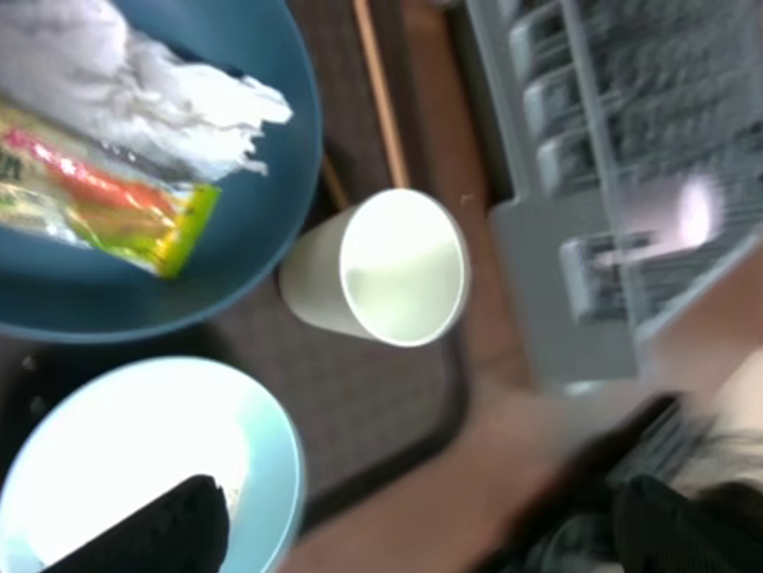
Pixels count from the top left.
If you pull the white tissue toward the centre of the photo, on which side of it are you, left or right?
right
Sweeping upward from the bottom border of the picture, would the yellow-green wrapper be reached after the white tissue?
no
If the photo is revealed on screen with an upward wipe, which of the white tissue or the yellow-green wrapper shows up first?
the yellow-green wrapper
